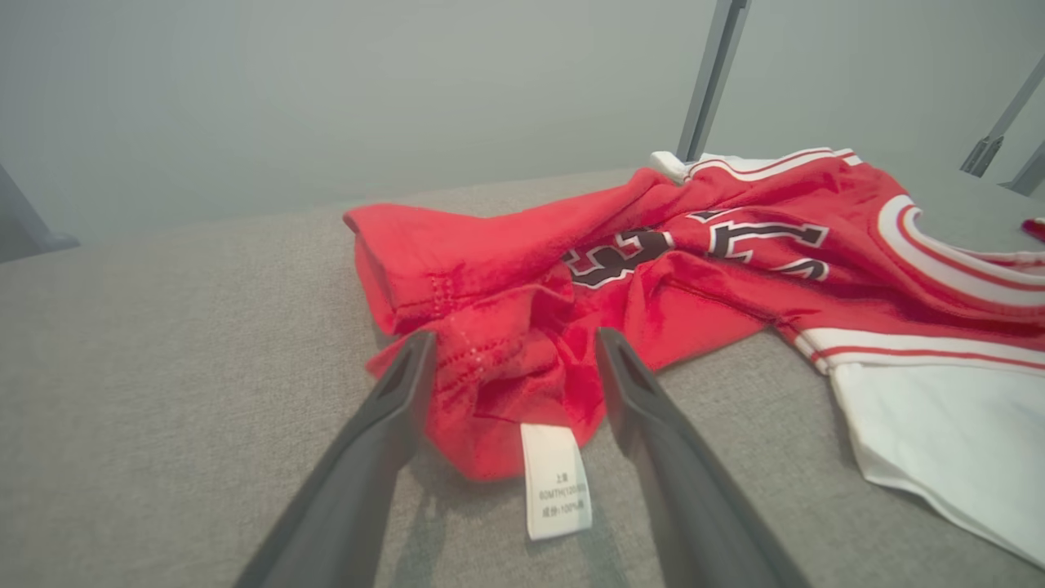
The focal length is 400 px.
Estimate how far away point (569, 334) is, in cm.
16.0
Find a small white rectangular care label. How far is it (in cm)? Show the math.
Position in the image: (555, 482)
Edges: (553, 426), (560, 535)
Size in the image = sqrt((560 - 553)^2 + (535 - 426)^2) = 109 px
True size ≈ 3.1 cm
Distance = focal length * true size / size in the image = 400 * 3.1 / 109 = 11.4 cm
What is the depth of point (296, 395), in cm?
15.7
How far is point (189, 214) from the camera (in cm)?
53.8
